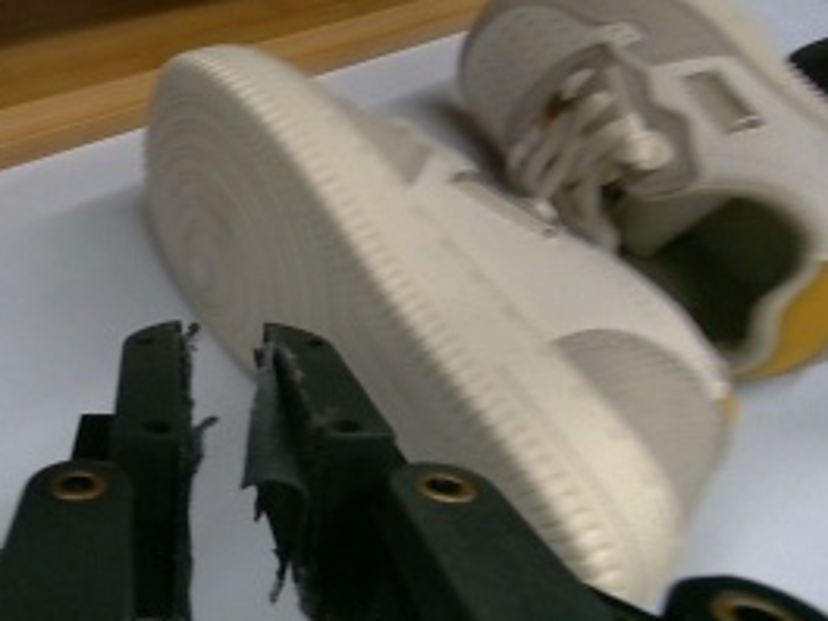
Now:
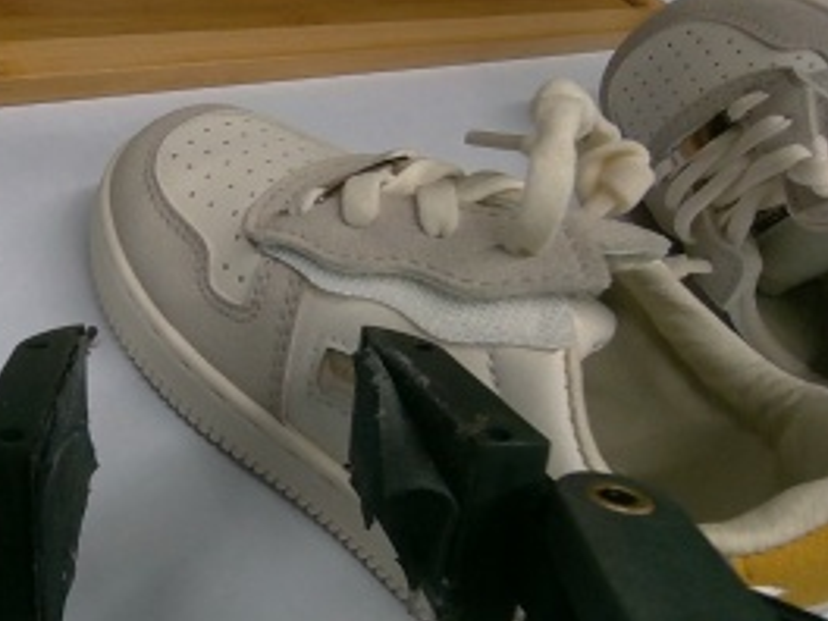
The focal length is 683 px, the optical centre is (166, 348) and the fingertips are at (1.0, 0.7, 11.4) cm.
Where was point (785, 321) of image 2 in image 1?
[663, 276]
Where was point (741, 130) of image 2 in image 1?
[574, 108]
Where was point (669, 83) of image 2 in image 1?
[512, 67]
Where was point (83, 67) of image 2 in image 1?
out of view
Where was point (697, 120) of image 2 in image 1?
[539, 102]
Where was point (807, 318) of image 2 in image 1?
[682, 272]
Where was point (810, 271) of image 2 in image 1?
[666, 235]
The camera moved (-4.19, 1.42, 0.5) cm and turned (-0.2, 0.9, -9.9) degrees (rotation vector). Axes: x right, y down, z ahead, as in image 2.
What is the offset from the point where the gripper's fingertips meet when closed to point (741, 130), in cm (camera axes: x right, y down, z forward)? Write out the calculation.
Match in image 1: (574, 108)
Lens distortion: small
With the camera's turn undone = (574, 108) rotated by (0.2, -0.9, 9.9) degrees = (595, 180)
Shift in x = 595 - 741 = -146 px
Pixels from centre = 595 - 166 = 429 px
Depth = (focal length × move right - pixels from centre × move ahead) / shift = (683 × (-4.19) - 429 × 0.5) / (-146) = (-2861.77 - 214.5) / (-146) = -3076.27 / (-146) = 21.1 cm
Right of the camera ≈ 18.0 cm
Down from the camera ≈ -6.8 cm
Offset = (right, down, depth) - fingertips = (18.0, -6.8, 21.1) - (1.0, 0.7, 11.4) = (17.0, -7.5, 9.7) cm
Would closing now pinch that exact spot? no
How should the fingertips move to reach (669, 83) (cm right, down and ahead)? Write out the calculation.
Match in image 1: (512, 67)
Lens distortion: small
With the camera's turn undone = (512, 67) rotated by (0.2, -0.9, 9.9) degrees = (542, 129)
Shift in x = 542 - 669 = -127 px
Pixels from centre = 542 - 166 = 376 px
Depth = (focal length × move right - pixels from centre × move ahead) / shift = (683 × (-4.19) - 376 × 0.5) / (-127) = (-2861.77 - 188) / (-127) = -3049.77 / (-127) = 24.0 cm
Right of the camera ≈ 17.9 cm
Down from the camera ≈ -9.5 cm
Offset = (right, down, depth) - fingertips = (17.9, -9.5, 24.0) - (1.0, 0.7, 11.4) = (16.9, -10.2, 12.6) cm
Would closing now pinch that exact spot? no
